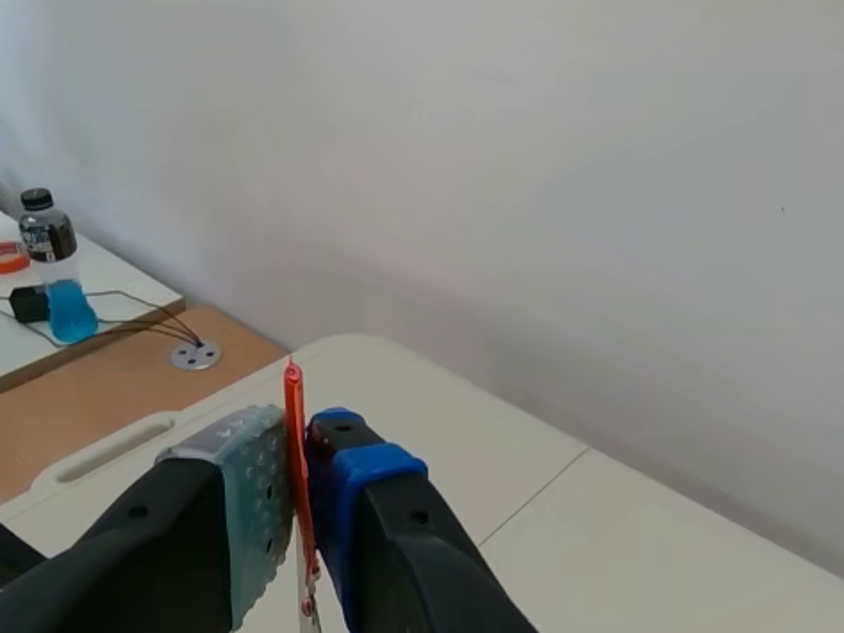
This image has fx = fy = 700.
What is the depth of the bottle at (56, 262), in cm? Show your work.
Real size ~ 22.5 cm
Endpoints: (34, 190), (81, 339)
Size in pixels = sqrt((81 - 34)**2 + (339 - 190)**2) = 156 px
Depth = focal length * real size / size in pixels = 700 * 22.5 / 156 = 101.0 cm
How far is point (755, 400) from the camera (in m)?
0.59
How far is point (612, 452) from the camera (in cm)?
72.1
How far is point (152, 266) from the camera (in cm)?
122.8
